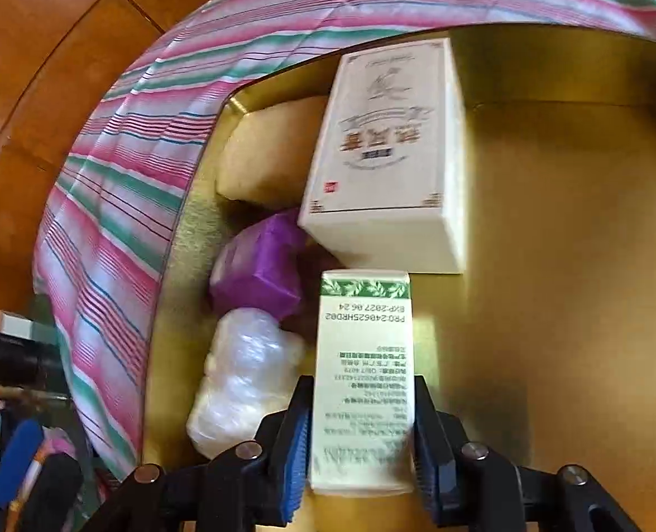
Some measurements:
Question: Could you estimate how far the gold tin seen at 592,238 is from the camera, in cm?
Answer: It's 11.5 cm away.

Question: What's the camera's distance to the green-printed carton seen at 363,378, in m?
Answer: Around 0.091 m.

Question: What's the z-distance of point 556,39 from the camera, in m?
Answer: 0.105 m, roughly.

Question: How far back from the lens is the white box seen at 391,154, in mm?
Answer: It's about 112 mm away.

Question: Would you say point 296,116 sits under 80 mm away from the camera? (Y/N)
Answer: N

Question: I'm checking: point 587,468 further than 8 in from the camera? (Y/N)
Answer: N

